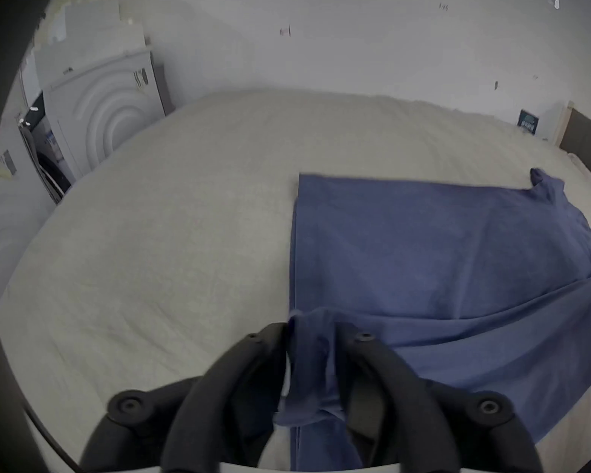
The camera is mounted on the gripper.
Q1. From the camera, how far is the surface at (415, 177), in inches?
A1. around 10.0 in

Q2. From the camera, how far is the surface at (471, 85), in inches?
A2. around 22.6 in

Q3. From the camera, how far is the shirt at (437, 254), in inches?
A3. around 6.7 in

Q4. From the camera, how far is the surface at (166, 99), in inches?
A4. around 33.3 in

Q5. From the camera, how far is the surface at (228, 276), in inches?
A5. around 7.0 in

